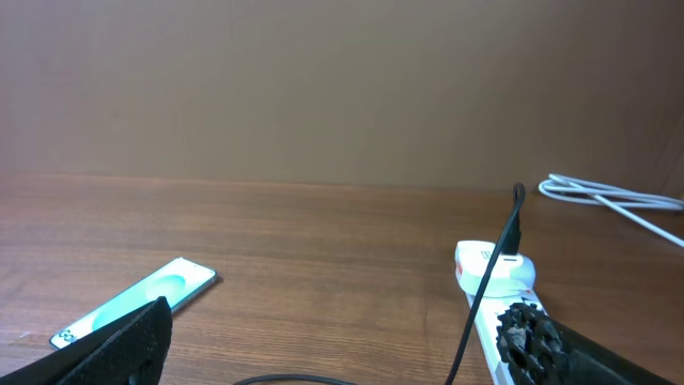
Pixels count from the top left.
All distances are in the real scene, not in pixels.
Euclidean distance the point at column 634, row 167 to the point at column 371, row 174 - 0.440 metres
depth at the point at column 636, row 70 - 0.513 metres
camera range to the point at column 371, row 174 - 0.622 metres
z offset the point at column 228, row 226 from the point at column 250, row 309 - 0.146 metres
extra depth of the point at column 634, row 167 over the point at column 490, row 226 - 0.078 metres
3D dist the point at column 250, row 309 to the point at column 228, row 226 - 0.176 metres
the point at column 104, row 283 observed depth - 0.380 metres
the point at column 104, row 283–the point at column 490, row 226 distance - 0.494 metres
